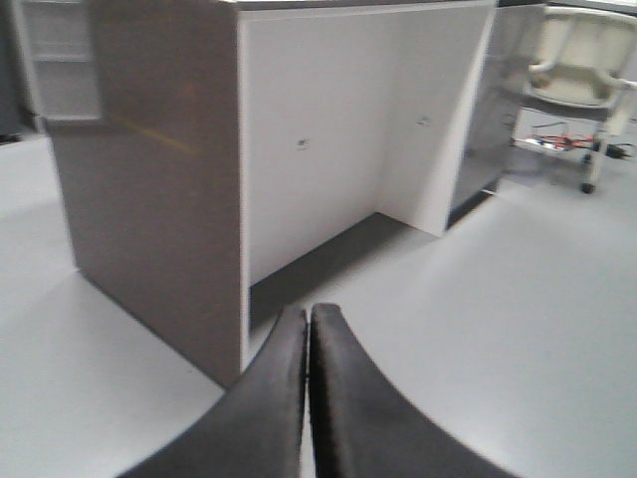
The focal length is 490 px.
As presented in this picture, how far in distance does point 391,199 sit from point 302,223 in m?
0.542

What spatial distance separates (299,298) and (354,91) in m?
0.738

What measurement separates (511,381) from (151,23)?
1.246 metres

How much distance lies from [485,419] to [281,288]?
729 millimetres

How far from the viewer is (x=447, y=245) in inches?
77.37

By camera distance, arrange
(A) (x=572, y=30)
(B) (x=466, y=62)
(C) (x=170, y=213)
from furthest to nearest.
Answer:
1. (A) (x=572, y=30)
2. (B) (x=466, y=62)
3. (C) (x=170, y=213)

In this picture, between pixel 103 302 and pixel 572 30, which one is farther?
pixel 572 30

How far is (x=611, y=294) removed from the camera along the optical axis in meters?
1.737

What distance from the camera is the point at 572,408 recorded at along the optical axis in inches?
50.25

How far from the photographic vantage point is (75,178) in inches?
55.34

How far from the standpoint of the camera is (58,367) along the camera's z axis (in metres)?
1.283

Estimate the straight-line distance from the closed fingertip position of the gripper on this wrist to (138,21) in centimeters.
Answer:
100.4

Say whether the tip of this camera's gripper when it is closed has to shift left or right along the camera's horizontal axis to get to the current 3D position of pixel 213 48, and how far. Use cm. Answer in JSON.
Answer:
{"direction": "left", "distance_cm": 16.4}

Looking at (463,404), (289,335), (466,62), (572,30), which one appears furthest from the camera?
(572,30)

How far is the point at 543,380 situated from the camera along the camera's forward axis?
135.7 cm

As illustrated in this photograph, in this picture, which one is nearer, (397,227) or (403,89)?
(403,89)

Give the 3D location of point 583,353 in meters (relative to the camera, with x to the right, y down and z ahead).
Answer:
(0.822, 0.397, 1.467)

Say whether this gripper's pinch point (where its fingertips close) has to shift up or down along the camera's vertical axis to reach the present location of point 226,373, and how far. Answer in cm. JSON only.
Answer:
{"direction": "down", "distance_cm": 35.8}

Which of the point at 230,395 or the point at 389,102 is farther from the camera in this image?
the point at 389,102

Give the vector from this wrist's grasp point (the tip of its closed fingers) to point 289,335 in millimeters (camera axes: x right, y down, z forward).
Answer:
(-4, -7, -21)

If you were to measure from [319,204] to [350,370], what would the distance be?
1.717 meters

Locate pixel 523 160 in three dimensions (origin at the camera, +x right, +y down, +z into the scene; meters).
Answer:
(1.256, -0.336, 2.863)

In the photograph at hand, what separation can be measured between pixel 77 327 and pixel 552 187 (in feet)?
7.467

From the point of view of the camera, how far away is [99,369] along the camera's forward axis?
1.286 m

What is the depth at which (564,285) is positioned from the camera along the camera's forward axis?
69.64 inches

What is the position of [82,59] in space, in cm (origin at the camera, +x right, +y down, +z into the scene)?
(-52.1, -37.2, 115.2)

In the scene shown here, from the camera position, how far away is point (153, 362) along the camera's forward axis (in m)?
1.320
